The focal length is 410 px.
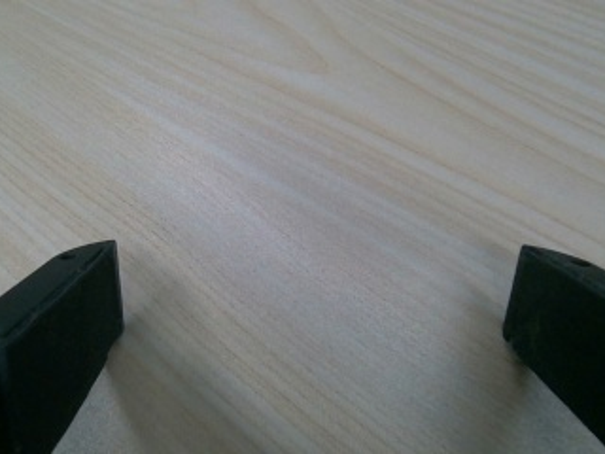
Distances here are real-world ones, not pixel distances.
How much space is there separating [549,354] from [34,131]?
0.475ft

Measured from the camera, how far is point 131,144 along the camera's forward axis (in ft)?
0.396

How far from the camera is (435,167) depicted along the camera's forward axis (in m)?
0.124

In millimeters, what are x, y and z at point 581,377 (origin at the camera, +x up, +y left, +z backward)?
(-25, -47, -72)

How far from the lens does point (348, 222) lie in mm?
113

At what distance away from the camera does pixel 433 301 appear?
4.12 inches

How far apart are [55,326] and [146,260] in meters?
0.046

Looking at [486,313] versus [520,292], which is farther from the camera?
[486,313]

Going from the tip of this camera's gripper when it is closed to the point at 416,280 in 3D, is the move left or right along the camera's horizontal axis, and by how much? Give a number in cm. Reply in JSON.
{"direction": "right", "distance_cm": 2.9}

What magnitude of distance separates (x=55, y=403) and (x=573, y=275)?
8.6 cm

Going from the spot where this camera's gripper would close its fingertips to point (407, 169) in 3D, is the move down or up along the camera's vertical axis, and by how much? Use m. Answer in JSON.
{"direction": "up", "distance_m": 0.023}

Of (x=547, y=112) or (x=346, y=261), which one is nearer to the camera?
(x=346, y=261)

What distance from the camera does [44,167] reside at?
11.5 centimetres

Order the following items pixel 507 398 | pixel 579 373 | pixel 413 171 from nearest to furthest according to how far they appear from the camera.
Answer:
pixel 579 373 < pixel 507 398 < pixel 413 171

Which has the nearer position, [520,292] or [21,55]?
[520,292]

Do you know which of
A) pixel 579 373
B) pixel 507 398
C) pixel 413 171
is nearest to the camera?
pixel 579 373

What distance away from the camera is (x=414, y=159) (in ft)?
0.408

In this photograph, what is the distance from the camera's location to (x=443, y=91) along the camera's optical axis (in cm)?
13.8

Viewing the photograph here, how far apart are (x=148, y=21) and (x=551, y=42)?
0.145 m

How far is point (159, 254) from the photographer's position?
105 mm

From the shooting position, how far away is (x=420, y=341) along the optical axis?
100 mm

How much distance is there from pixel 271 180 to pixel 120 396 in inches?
2.63

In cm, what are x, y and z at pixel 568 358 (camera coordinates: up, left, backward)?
(-2.3, -4.6, -7.5)

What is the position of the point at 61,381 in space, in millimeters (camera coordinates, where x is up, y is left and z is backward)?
(-24, 37, -60)

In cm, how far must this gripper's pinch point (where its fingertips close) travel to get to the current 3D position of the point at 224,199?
2.6

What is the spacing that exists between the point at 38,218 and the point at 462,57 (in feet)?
0.475

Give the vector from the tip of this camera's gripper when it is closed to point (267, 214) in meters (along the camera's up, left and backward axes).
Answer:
(0.010, 0.010, 0.000)
